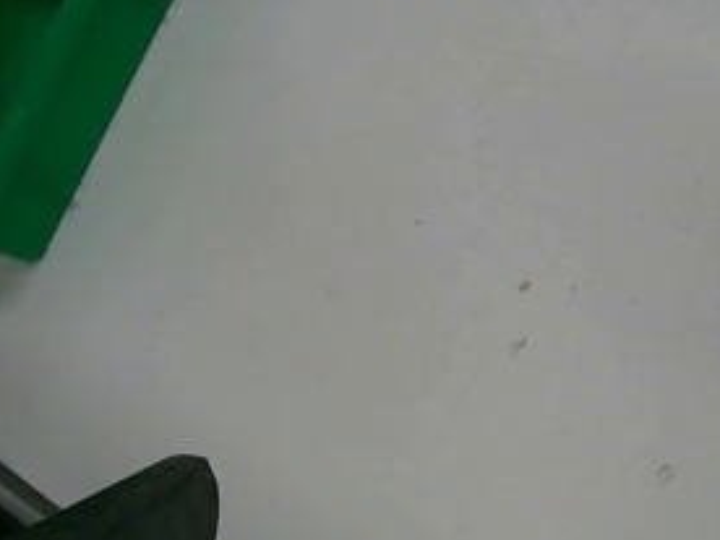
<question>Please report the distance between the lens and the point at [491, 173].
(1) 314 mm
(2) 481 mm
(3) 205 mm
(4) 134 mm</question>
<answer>2</answer>
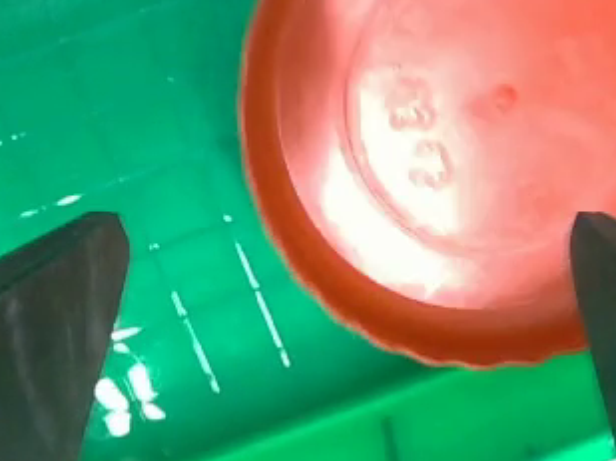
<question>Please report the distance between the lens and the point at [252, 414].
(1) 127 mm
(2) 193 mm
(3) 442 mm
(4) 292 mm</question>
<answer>4</answer>
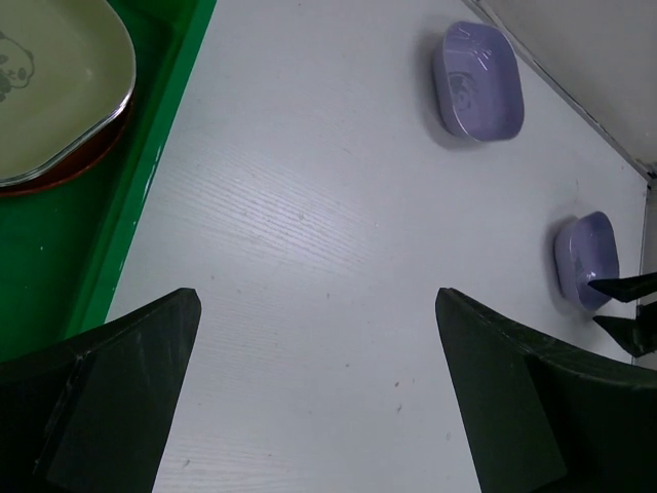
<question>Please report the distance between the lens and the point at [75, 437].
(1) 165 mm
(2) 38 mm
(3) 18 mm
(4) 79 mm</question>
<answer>4</answer>
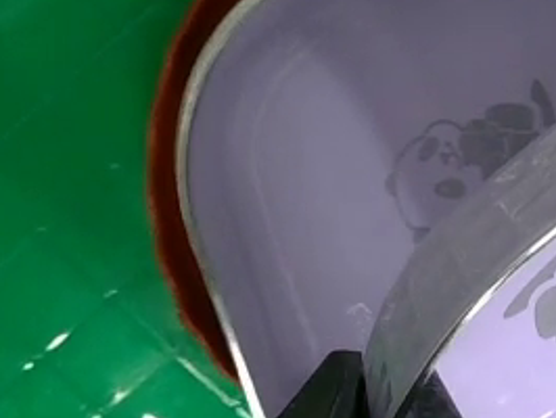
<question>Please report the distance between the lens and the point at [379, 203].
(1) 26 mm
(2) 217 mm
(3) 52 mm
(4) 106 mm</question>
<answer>2</answer>
